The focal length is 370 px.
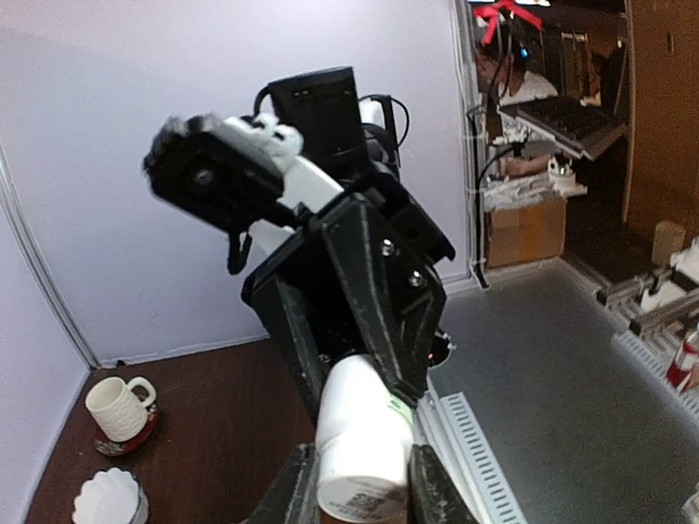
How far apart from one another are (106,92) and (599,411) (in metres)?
1.037

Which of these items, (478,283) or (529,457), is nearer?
(529,457)

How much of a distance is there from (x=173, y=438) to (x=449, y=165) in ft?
2.450

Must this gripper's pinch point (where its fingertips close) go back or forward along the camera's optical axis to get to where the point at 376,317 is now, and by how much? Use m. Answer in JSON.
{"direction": "forward", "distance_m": 0.030}

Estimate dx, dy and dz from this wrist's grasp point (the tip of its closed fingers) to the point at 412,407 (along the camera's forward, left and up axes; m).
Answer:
(0.020, -0.016, 0.009)

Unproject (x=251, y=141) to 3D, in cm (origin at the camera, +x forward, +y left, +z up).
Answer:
(14.2, 4.5, 5.5)

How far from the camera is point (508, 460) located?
436 mm

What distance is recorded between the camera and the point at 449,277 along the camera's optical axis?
0.836m

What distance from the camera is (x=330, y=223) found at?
0.517 feet

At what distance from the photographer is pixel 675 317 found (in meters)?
0.565

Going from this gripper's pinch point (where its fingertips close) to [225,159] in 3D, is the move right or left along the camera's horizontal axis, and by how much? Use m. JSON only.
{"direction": "left", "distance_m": 0.050}

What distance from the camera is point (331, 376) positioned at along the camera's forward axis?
124 mm

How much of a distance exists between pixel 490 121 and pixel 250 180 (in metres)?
0.667

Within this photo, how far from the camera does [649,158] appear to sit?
2.043 meters

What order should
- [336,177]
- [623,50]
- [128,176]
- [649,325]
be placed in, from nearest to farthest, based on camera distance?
[336,177]
[649,325]
[128,176]
[623,50]

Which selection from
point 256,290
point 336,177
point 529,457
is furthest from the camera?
point 529,457

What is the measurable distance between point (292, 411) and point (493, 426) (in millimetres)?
327

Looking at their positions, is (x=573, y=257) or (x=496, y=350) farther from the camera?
(x=573, y=257)

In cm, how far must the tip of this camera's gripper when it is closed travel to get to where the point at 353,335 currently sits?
9.2

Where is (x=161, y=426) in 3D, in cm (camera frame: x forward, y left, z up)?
(57.9, 37.2, -28.6)

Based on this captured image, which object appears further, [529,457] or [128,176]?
[128,176]

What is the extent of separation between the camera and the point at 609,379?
503 mm

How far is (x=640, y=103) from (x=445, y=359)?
106.71 inches

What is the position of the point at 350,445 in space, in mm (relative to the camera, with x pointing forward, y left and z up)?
(90, 3, -45)

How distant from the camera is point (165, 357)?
2.638 feet

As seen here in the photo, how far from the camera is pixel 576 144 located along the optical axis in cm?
51.3
